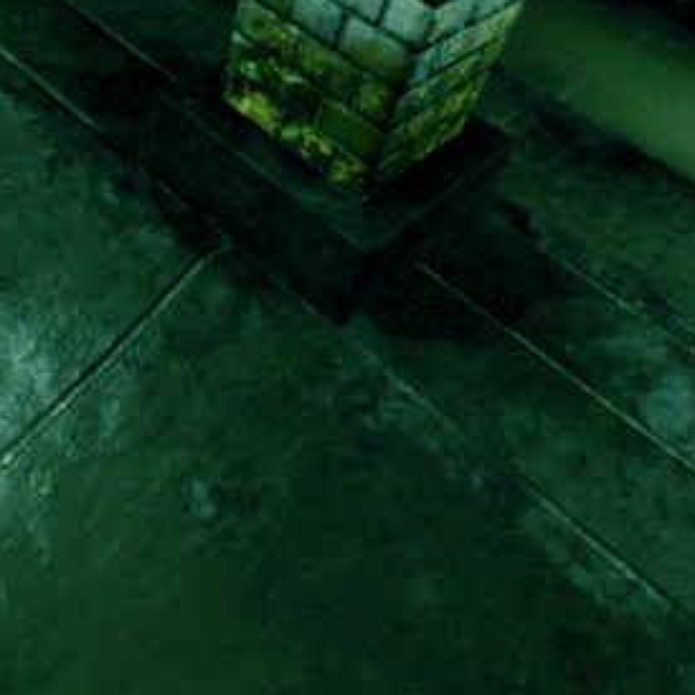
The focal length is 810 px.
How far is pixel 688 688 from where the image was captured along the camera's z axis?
4.99 ft

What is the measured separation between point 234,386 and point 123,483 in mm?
286

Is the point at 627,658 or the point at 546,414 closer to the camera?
the point at 627,658

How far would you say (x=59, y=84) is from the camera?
78.1 inches

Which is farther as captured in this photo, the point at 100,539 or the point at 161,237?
the point at 161,237

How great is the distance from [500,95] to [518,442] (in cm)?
192

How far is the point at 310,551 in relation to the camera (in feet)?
5.26

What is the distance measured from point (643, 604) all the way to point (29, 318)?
1312mm

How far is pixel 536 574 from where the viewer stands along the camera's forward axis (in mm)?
1573

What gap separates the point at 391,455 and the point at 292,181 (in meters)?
0.57

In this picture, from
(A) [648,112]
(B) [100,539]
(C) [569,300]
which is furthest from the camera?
(A) [648,112]

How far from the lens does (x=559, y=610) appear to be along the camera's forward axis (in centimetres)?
156

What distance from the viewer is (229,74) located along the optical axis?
1.70 metres

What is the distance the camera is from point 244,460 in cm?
165

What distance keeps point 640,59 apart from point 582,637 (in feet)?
10.9

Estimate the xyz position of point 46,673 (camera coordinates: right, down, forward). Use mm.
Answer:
(-532, 548, 1496)

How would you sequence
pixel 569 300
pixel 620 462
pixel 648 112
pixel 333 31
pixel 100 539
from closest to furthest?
pixel 333 31
pixel 100 539
pixel 620 462
pixel 569 300
pixel 648 112

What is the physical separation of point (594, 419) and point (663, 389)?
22 cm

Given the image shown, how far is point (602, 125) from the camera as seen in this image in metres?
3.52

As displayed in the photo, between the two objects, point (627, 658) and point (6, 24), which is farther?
point (6, 24)

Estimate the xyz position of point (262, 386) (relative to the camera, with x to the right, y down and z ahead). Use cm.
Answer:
(-18, 7, 168)

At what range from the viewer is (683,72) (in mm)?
4049

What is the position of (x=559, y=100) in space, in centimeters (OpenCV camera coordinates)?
(93, -111, 356)
